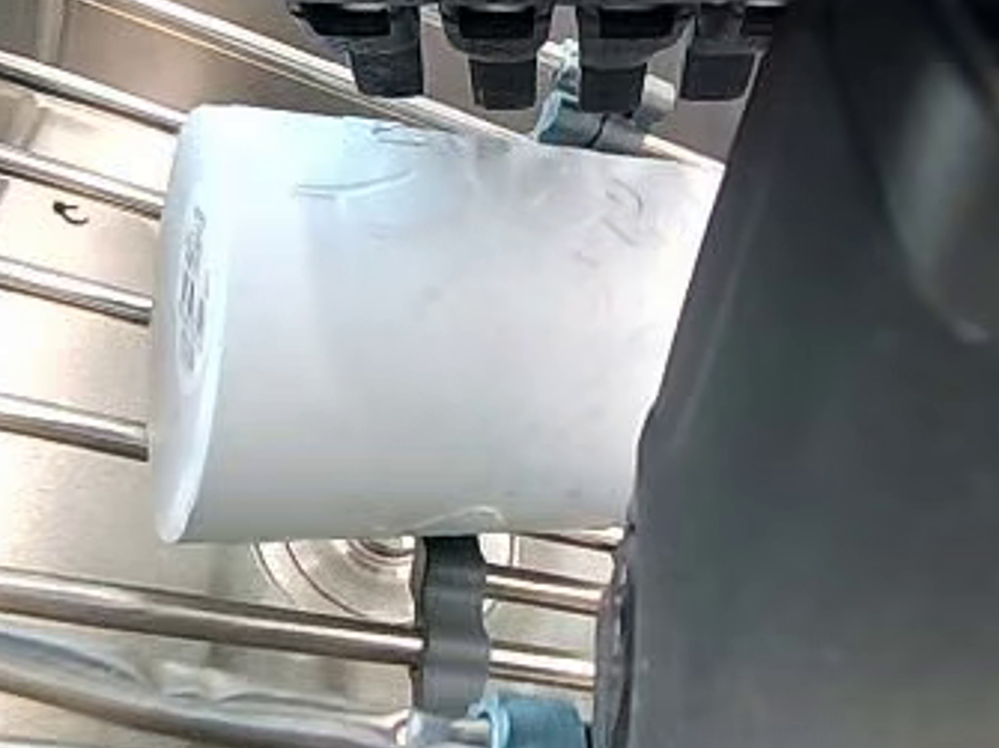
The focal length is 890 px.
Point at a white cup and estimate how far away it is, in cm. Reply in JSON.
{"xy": [398, 359], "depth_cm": 12.9}
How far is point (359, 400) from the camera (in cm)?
12.7
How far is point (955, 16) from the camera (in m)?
0.047
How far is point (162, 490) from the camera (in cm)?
13.5
